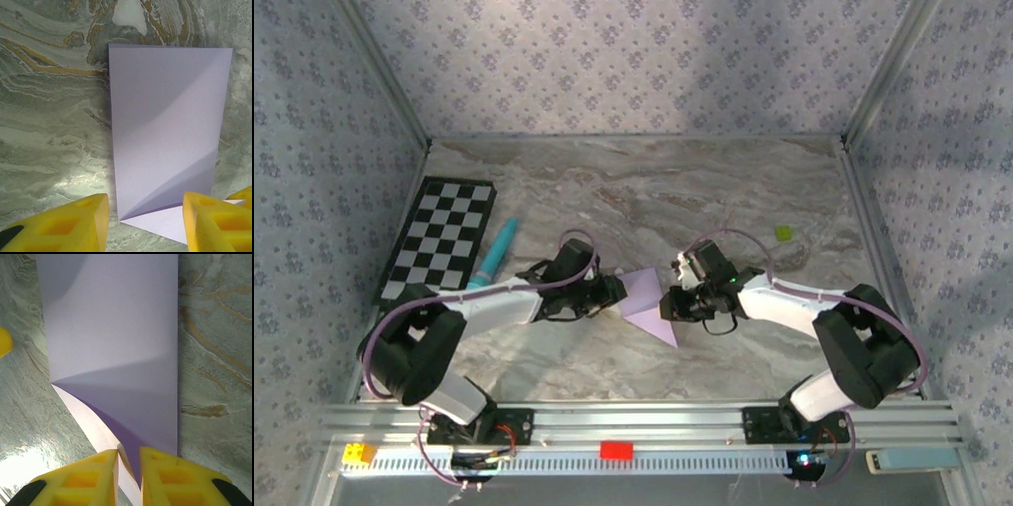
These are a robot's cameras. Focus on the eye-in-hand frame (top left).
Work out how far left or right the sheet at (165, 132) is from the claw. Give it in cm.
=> right by 1.4 centimetres
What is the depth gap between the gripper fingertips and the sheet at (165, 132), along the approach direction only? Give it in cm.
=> about 5.3 centimetres
